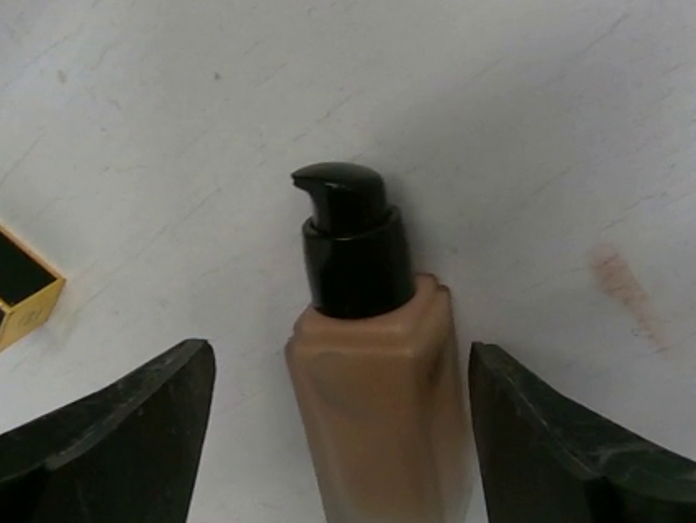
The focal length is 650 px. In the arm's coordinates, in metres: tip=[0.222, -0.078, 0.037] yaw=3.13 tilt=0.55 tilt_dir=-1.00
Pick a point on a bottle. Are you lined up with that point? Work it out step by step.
Bottle: pixel (382, 411)
Where the gripper would land: (338, 357)
Gap right in the image ~ 0.012 m
Gap up in the image ~ -0.009 m
Image right, in the arm's axes = (cos(yaw), sin(yaw)) = (cos(3.13), sin(3.13)) = (-1.000, 0.012)
Image up, in the arm's axes = (-sin(yaw), cos(yaw)) = (-0.012, -1.000)
Move = gap right * image right + gap up * image up = 0.012 * (-1.000, 0.012) + (-0.009) * (-0.012, -1.000) = (-0.012, 0.009) m
Target = tip + move = (0.222, -0.078) + (-0.012, 0.009) = (0.210, -0.069) m
Length of the move = sqrt((-0.012)**2 + 0.009**2) = 0.015 m
Lined up (within 0.02 m)? 0.015 < 0.02, so yes
